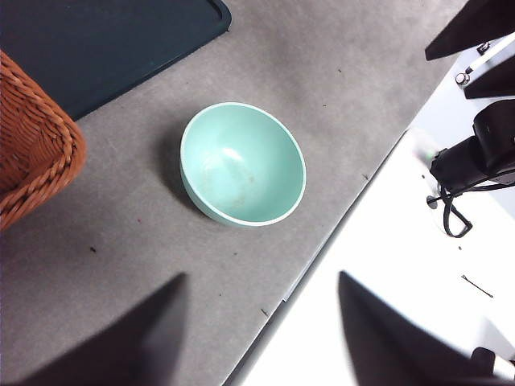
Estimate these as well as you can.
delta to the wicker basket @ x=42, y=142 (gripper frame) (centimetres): 16.2 to the left, then 1.2 up, then 15.8 forward
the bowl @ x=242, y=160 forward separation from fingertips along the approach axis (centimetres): 25.8
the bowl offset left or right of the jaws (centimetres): 2.3 to the left
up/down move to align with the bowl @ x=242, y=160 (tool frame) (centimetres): 2.8 down
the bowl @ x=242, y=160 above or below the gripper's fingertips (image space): above
